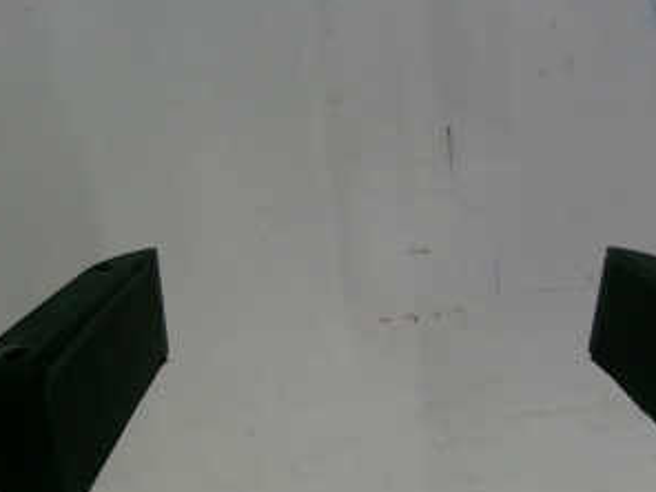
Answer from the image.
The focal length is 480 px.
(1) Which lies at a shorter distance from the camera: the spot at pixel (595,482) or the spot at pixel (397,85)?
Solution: the spot at pixel (397,85)
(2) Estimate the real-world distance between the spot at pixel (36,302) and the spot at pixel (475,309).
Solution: approx. 183 mm
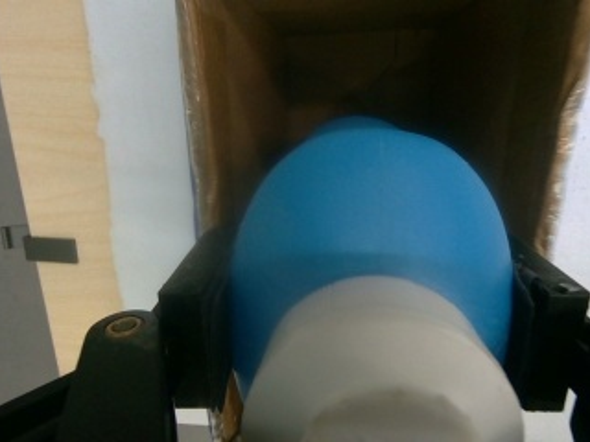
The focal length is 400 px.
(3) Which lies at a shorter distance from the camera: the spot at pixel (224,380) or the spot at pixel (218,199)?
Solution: the spot at pixel (224,380)
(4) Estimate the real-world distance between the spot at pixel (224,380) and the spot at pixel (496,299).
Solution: approx. 56 mm
